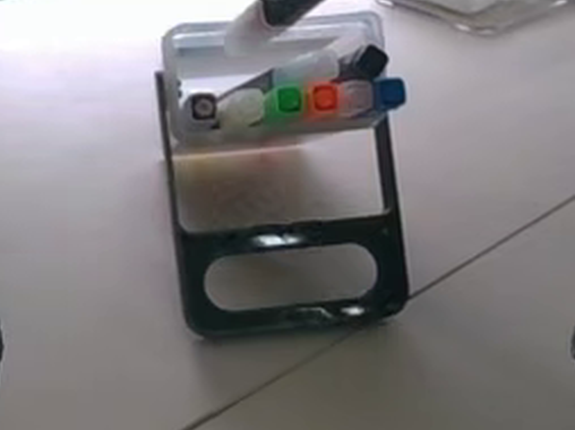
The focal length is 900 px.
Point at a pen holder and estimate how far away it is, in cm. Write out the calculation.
Pixel: (204, 114)
Edges: (275, 42), (297, 328)
Apparent size = √((297 − 275)² + (328 − 42)²) = 287 px
Real size ≈ 9.2 cm
Depth = focal length × real size ÷ apparent size = 900 × 9.2 ÷ 287 = 28.9 cm
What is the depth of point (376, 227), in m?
0.29
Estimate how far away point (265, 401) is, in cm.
27.6
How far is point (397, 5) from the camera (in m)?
0.56
